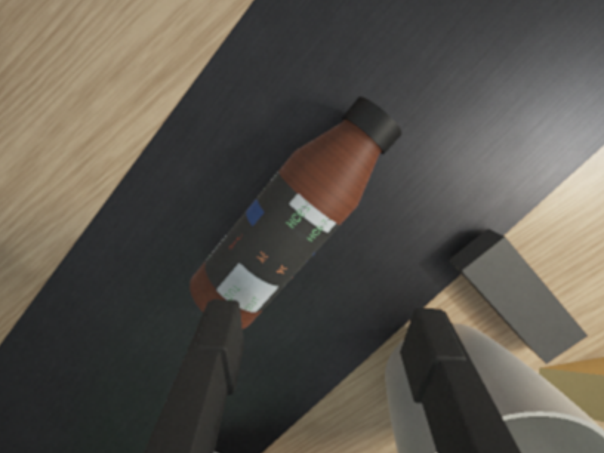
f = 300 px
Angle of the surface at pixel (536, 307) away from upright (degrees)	90 degrees
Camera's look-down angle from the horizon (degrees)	73 degrees
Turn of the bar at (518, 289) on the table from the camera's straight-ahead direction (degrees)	41 degrees
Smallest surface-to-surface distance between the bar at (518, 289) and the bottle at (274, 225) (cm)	8.2 centimetres
